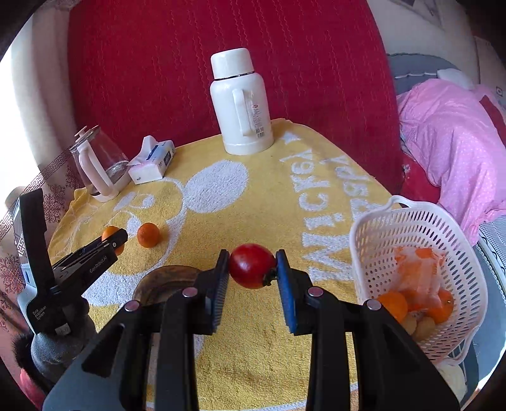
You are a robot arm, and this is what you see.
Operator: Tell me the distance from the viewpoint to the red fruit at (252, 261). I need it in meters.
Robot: About 0.11 meters from the camera.
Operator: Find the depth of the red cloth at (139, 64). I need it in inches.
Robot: It's about 23 inches away.
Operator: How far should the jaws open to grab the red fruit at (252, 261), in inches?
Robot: Best guess: 1 inch.
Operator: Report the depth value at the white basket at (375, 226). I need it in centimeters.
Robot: About 17 centimeters from the camera.
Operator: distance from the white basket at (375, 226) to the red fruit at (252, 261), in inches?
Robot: Straight line: 6 inches.
